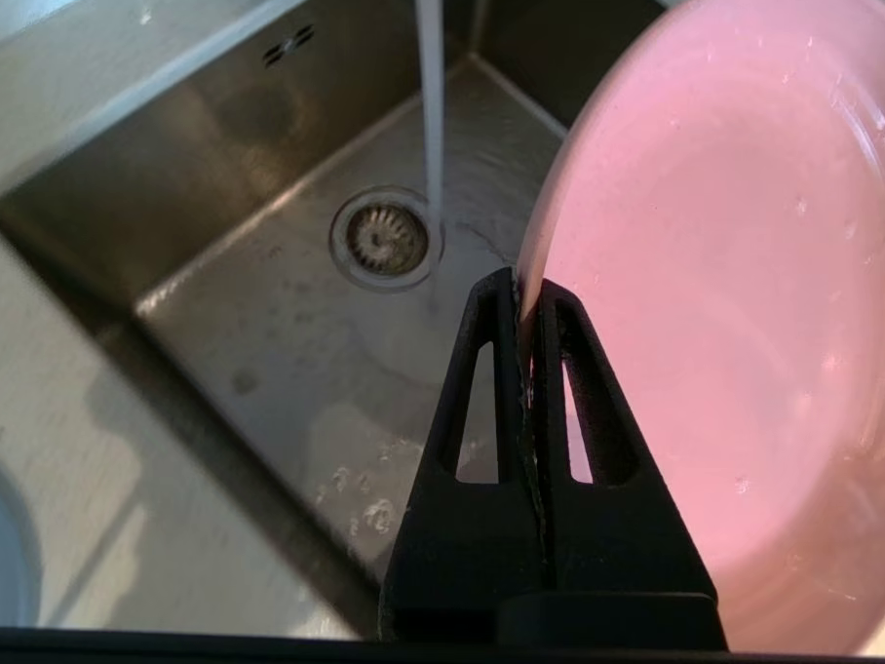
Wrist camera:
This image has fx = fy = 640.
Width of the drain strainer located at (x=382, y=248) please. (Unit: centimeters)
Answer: approximately 10.5 centimeters
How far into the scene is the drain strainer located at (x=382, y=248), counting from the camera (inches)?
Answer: approximately 26.1 inches
